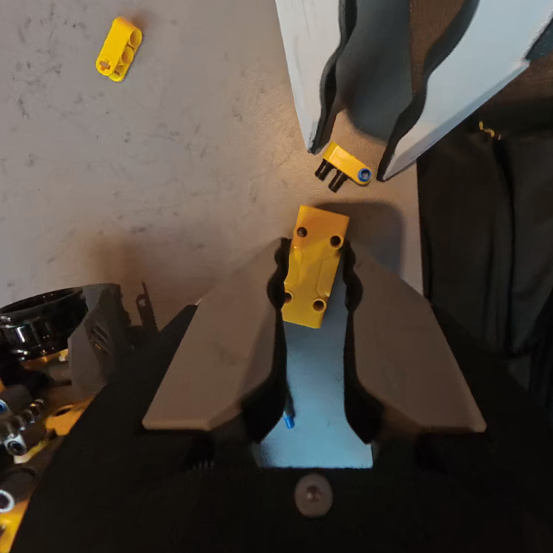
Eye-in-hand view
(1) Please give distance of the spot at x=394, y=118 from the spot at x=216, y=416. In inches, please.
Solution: ~5.3 in
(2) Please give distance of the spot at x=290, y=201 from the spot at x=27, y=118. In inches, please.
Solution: ~4.9 in
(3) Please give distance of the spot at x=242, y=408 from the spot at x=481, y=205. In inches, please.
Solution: ~10.3 in
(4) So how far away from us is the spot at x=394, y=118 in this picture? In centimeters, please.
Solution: Roughly 13.4 cm from the viewpoint.
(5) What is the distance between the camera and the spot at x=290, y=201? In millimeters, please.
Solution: Looks like 151 mm.
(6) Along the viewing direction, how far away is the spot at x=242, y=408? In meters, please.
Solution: Its depth is about 0.069 m.
